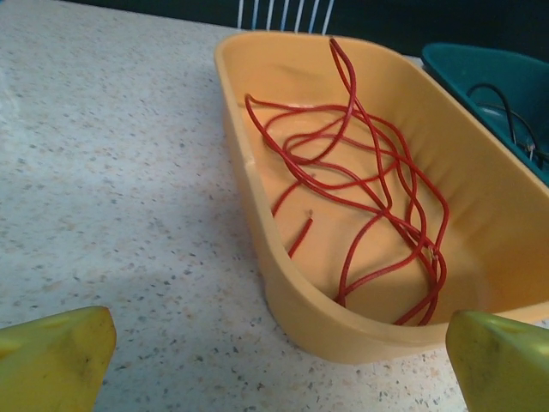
> What depth does the camera see the orange tray at pixel (258,215) at in m?
approximately 0.133 m
> Which is further into the scene, pixel (383,212) or pixel (100,27)?
pixel (100,27)
> What is the distance between the camera and pixel (525,313) in m?
approximately 0.122 m
> Which is nearest the camera out of pixel (404,359) and pixel (305,309)?
pixel (305,309)
> What's the camera's distance to pixel (102,357) in m?
approximately 0.090 m
> Tell me the distance between pixel (110,75) and the orange tray at pixel (258,215). Measure in m.
approximately 0.253 m
